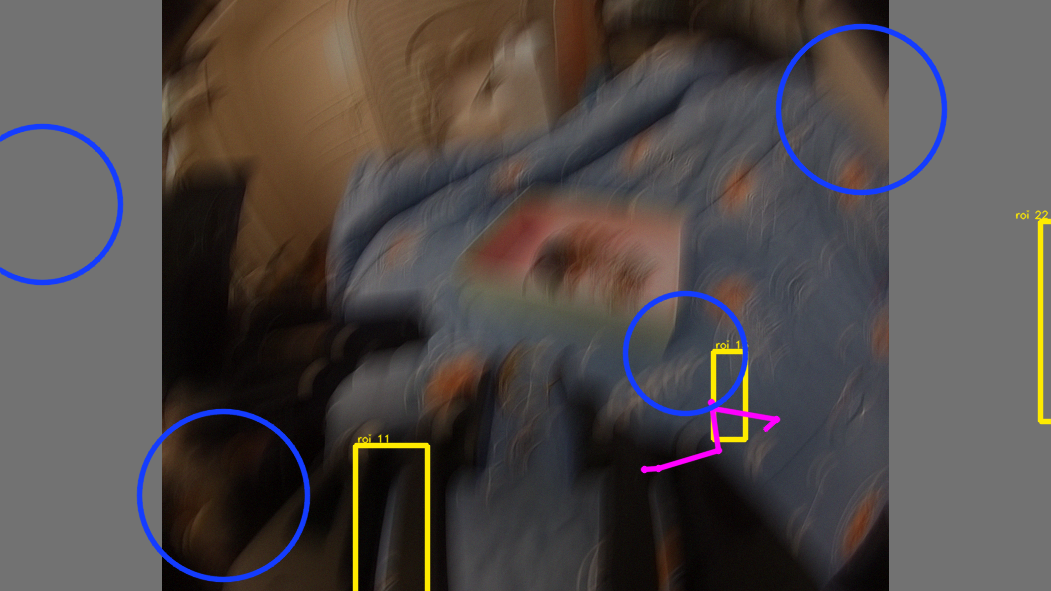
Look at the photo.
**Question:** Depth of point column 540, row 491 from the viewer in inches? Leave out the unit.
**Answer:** 5.8

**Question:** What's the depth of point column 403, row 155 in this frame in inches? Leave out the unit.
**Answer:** 53.0

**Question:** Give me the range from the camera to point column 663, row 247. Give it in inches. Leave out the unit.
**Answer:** 11.7

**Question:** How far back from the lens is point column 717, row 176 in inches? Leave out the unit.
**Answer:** 10.6

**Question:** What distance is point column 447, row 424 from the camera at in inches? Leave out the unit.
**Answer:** 3.0

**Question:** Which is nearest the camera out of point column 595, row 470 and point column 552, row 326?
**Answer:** point column 595, row 470

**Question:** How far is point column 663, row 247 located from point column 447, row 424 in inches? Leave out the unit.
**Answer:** 11.9

